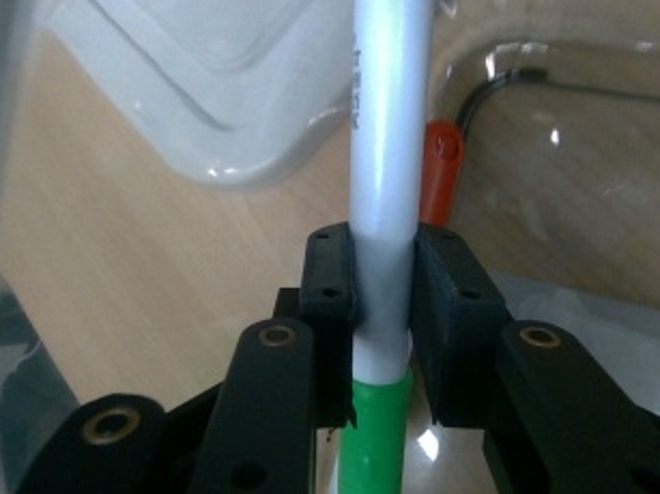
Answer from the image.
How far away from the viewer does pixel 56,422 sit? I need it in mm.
213 millimeters
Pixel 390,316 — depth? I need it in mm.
96 millimeters
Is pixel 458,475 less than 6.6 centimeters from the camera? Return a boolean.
false
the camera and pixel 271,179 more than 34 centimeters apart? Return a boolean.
false
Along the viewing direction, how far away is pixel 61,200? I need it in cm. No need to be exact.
21 centimeters
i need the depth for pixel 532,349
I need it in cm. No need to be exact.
7 centimeters
